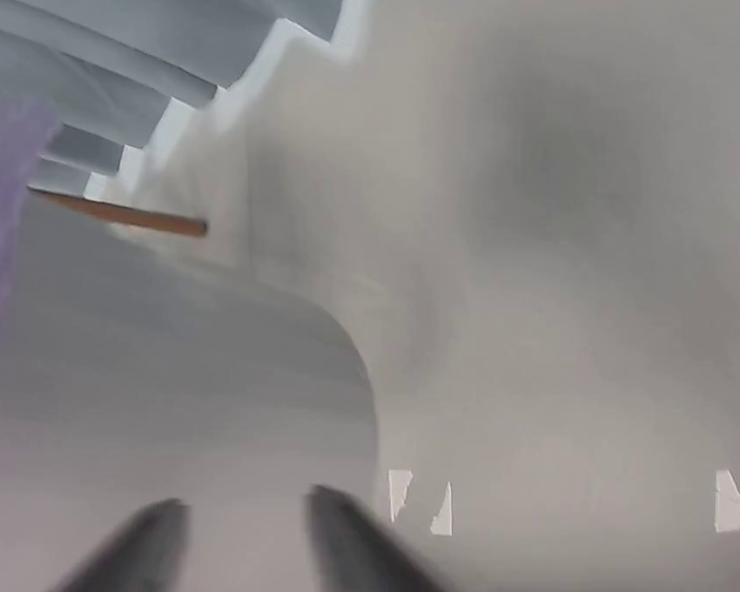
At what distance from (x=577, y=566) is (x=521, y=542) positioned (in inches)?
2.04

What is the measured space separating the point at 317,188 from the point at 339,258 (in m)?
0.098

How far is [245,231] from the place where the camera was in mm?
613

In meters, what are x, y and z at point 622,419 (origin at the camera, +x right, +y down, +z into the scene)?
(0.200, 0.095, 0.340)

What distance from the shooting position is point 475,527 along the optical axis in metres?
0.392

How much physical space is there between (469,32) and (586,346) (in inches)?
12.96

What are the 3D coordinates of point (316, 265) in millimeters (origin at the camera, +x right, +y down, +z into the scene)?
(-62, -36, 532)

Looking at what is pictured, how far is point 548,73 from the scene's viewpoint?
39.3 cm

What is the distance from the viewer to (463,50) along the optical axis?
445mm

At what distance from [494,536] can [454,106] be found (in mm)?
408

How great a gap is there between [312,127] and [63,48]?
0.352 meters

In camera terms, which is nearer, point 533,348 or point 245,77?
point 533,348

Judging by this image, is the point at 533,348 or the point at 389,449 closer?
the point at 533,348

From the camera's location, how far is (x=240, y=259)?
0.614 metres

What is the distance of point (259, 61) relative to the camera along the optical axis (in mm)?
607

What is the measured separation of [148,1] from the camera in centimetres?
44.7

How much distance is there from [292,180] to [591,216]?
1.173ft

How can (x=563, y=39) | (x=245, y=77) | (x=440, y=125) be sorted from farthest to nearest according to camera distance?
(x=245, y=77) > (x=440, y=125) > (x=563, y=39)

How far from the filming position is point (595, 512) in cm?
34.0

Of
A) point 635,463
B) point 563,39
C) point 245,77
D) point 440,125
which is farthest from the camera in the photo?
point 245,77

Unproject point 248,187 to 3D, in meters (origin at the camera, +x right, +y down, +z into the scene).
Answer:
(-0.171, -0.156, 0.619)

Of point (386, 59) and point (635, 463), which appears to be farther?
point (386, 59)

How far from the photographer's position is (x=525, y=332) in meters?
0.392
